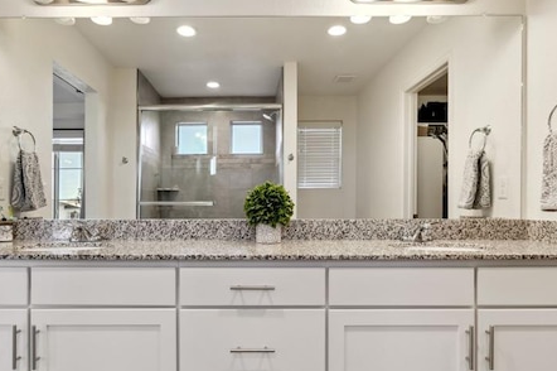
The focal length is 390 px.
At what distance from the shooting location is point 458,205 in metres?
2.01

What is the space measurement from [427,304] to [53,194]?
5.69 ft

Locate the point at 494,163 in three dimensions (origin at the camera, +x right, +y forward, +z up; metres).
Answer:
(1.04, 2.03, 0.10)

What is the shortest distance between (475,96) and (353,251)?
1118mm

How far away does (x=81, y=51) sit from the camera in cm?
191

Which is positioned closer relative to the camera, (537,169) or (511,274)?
(511,274)

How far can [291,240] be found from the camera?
6.24ft

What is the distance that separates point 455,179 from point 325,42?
0.92m

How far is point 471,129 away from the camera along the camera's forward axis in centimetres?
204

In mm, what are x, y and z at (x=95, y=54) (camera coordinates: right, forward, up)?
(-907, 1914, 639)

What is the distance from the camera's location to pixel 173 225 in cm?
187

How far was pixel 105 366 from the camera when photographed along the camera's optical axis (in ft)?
4.25

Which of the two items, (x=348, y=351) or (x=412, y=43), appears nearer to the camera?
(x=348, y=351)

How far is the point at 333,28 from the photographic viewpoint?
1993mm

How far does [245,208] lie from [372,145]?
0.71m

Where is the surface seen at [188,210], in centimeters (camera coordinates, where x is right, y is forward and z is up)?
(-44, 188, -12)

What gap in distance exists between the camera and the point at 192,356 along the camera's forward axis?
4.35 ft

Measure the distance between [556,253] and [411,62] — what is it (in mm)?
1062

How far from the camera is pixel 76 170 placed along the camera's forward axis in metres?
1.87

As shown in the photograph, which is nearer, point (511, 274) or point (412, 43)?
point (511, 274)

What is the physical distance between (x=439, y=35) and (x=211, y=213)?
1393mm
